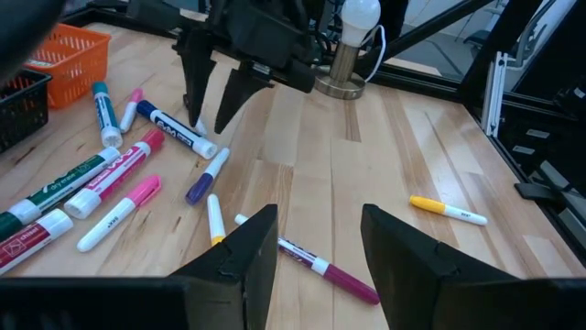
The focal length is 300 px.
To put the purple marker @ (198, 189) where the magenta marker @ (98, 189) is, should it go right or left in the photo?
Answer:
left
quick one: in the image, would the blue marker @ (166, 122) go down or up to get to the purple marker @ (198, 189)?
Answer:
down
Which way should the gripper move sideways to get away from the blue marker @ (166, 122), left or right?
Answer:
right
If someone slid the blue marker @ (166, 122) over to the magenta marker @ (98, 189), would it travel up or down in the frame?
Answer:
down
